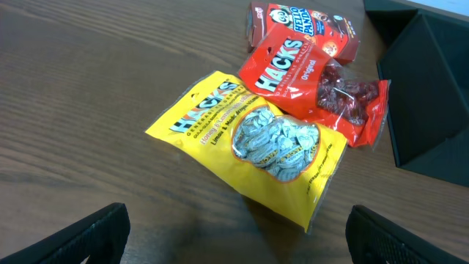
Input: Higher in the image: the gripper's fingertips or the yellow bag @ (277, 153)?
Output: the yellow bag @ (277, 153)
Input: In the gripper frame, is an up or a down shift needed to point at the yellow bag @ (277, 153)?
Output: down
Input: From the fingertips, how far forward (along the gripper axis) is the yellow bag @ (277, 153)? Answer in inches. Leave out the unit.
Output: 3.6
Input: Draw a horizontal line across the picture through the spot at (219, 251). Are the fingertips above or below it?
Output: above
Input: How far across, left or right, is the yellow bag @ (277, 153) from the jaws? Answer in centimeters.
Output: right 3.3
